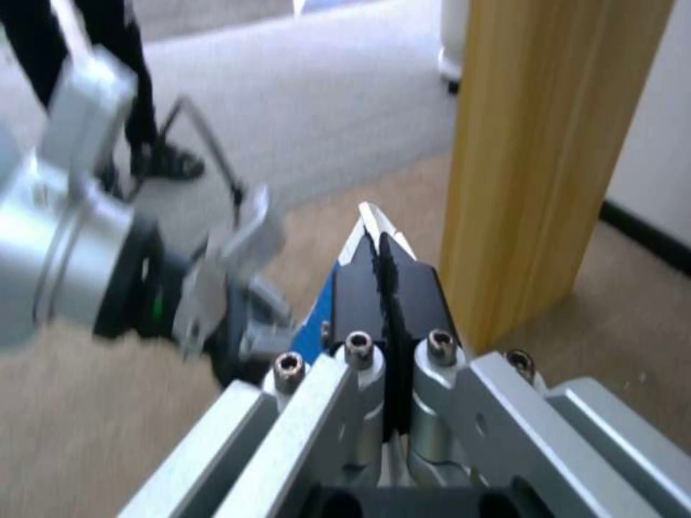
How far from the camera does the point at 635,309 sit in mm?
770

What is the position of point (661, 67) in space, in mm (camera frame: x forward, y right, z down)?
(757, 694, -313)

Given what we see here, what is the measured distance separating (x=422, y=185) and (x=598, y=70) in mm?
647

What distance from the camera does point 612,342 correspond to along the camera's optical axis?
2.358 ft

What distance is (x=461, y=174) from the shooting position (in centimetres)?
47.4

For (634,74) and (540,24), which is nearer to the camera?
(540,24)

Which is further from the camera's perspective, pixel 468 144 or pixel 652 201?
pixel 652 201

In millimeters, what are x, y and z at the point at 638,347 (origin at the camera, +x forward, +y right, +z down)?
(709, 604, 139)

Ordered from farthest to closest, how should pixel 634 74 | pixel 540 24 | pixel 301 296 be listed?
pixel 301 296, pixel 634 74, pixel 540 24

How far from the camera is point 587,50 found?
487 mm

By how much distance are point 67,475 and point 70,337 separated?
10.66 inches

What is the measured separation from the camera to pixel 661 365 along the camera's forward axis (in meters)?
0.678

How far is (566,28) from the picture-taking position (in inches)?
17.76

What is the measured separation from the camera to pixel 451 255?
53.7 centimetres

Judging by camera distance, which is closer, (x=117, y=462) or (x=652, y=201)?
(x=117, y=462)

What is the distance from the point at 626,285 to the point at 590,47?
0.531m

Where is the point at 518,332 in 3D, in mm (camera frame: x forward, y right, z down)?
(749, 374, 122)

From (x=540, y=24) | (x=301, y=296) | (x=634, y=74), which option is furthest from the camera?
(x=301, y=296)

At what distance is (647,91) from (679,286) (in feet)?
1.140

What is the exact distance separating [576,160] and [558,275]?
0.223 m

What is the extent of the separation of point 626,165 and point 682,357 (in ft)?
1.215

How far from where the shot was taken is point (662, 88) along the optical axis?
76.4cm

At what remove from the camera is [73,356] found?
73.5cm
